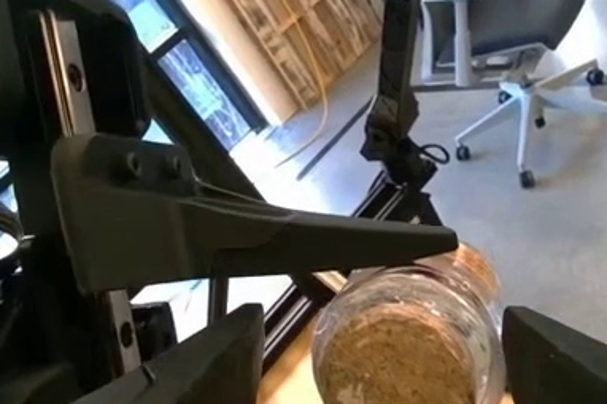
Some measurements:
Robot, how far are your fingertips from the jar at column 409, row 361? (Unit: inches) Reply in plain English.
Measured at the fingertips, my distance to the jar at column 409, row 361 is 0.8 in.
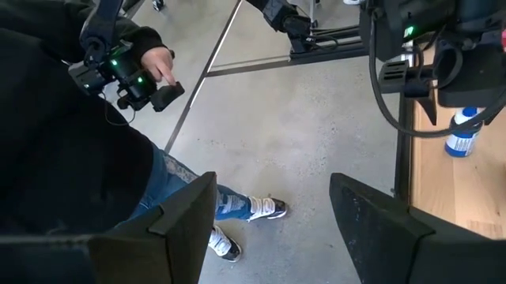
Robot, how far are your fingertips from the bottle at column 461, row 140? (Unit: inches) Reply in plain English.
Measured at the fingertips, my distance to the bottle at column 461, row 140 is 15.1 in.
